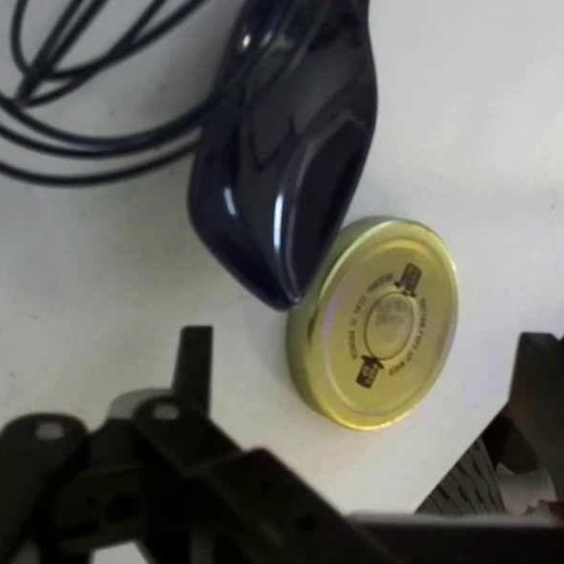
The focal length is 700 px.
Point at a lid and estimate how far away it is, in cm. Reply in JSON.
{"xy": [373, 317], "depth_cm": 20.6}
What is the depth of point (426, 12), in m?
0.207
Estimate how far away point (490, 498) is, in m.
0.404
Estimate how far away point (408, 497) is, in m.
0.248
